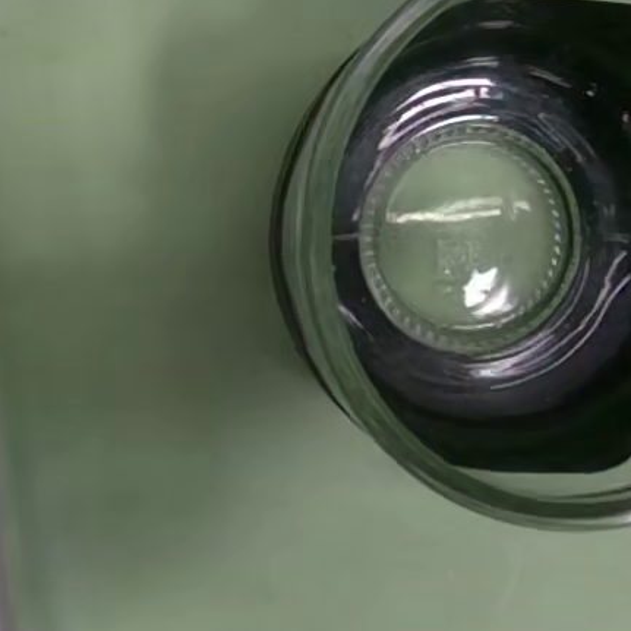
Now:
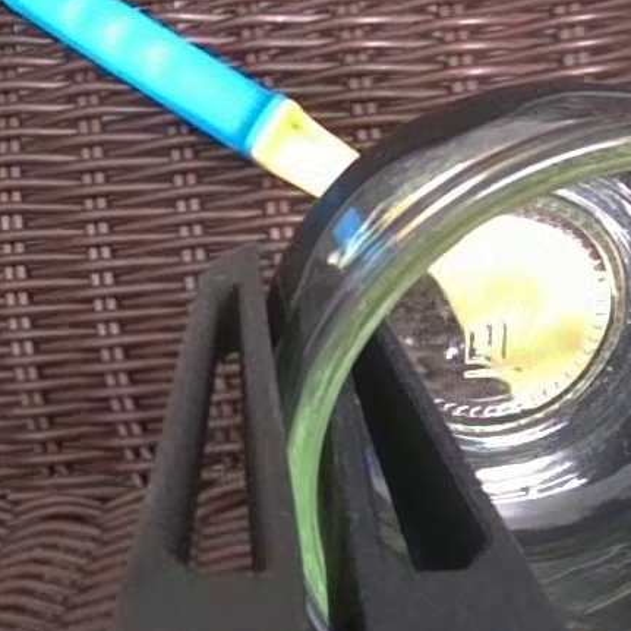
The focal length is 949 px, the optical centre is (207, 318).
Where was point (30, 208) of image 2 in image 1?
out of view
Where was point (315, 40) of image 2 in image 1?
out of view
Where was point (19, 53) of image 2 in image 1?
out of view
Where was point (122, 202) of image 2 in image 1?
out of view
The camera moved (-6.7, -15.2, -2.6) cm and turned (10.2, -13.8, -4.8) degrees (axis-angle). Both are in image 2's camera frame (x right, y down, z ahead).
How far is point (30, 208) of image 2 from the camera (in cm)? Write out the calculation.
Match in image 1: out of view, so can't triangulate
Depth ≈ 21.9 cm
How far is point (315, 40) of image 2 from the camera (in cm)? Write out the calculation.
Match in image 1: out of view, so can't triangulate
Depth ≈ 21.3 cm
